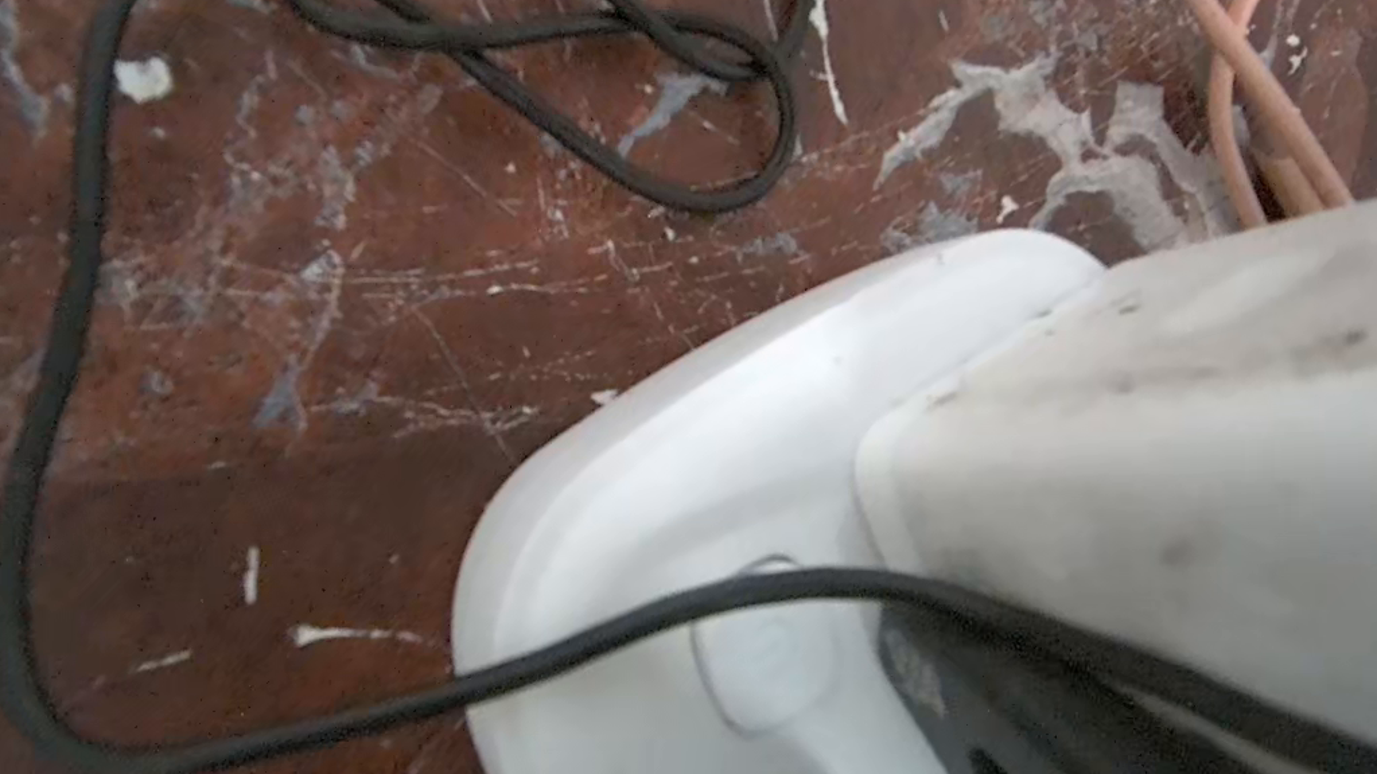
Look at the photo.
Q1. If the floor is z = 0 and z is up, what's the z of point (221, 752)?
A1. approx. 0.0 in

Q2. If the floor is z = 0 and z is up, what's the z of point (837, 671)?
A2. approx. 1.1 in

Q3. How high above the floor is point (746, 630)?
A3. approx. 1.1 in

